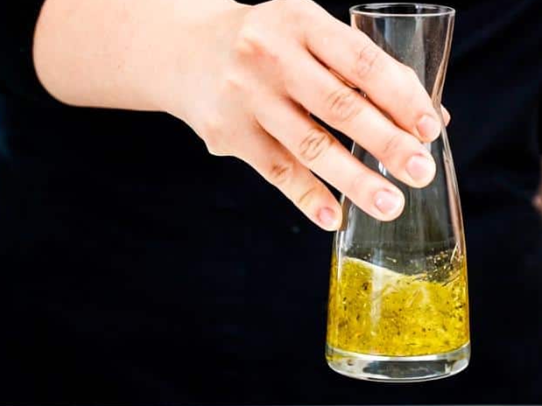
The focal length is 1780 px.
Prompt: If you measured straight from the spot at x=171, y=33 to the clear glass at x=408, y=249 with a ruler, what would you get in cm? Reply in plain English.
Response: Close to 14.8 cm.

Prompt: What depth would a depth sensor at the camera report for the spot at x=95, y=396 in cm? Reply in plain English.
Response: 105.0 cm from the camera.

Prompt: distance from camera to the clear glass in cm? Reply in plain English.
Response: Roughly 83.0 cm from the viewpoint.

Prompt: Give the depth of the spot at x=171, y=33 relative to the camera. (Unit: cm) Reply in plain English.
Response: Around 81.5 cm.

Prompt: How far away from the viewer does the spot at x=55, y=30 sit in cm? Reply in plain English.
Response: Close to 87.6 cm.

